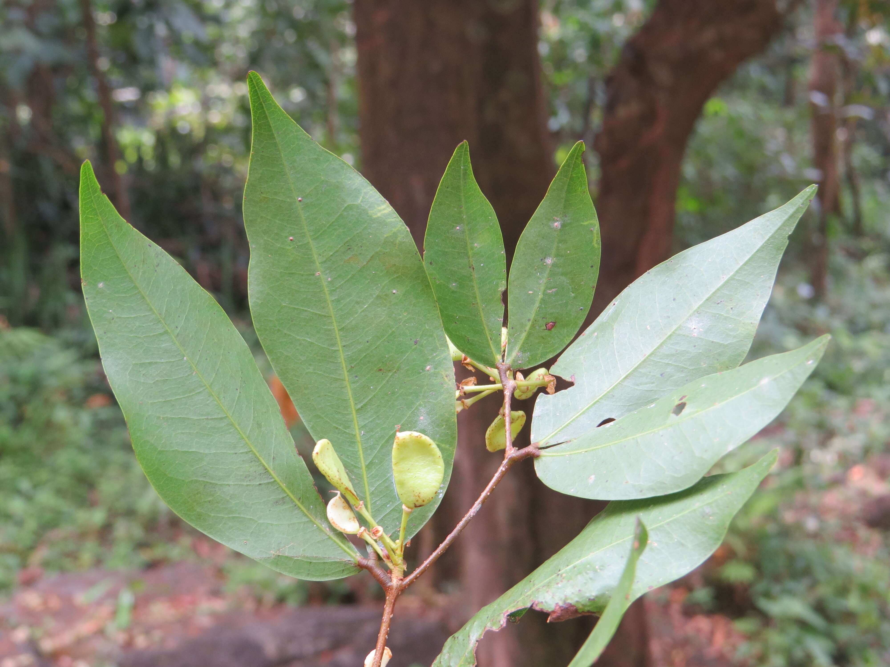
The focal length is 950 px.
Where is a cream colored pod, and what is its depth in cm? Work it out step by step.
Pixel: (417, 469)
Endpoints: (412, 430), (420, 506)
Size in pixels = √((420 - 412)² + (506 - 430)²) = 76 px
Real size ≈ 1.3 cm
Depth = focal length · real size / size in pixels = 950 · 1.3 / 76 = 16.2 cm
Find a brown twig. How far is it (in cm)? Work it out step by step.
Pixel: (471, 511)
Endpoints: (403, 590), (530, 446)
Size in pixels = √((530 - 403)² + (590 - 446)²) = 192 px
Real size ≈ 3.4 cm
Depth = focal length · real size / size in pixels = 950 · 3.4 / 192 = 16.8 cm
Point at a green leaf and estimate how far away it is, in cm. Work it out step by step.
Pixel: (344, 308)
Endpoints: (255, 73), (422, 525)
Size in pixels = √((422 - 255)² + (525 - 73)²) = 482 px
Real size ≈ 9.0 cm
Depth = focal length · real size / size in pixels = 950 · 9.0 / 482 = 17.7 cm
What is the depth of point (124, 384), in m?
0.170
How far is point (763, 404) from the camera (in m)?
0.156
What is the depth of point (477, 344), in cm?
19.0
